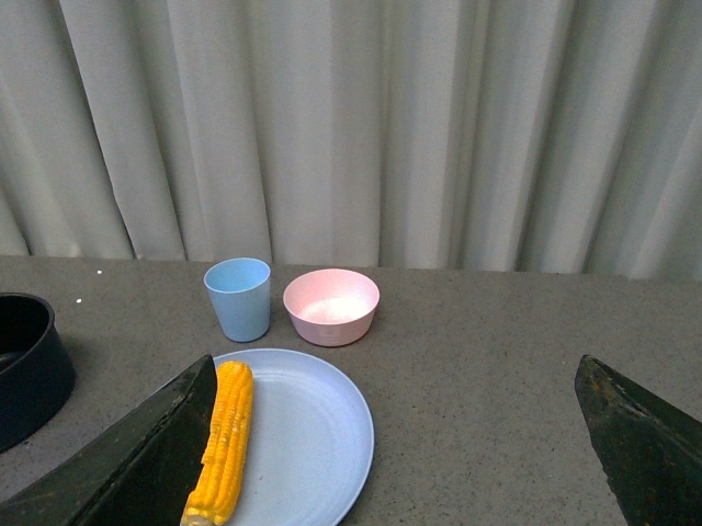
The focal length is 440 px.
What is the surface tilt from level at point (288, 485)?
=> 0 deg
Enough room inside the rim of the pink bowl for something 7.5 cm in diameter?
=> yes
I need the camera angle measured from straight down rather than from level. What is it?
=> 60 deg
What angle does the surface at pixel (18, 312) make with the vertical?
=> 3 deg
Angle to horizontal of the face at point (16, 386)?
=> 82 deg
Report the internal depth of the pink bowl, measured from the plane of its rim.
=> 4.2 cm
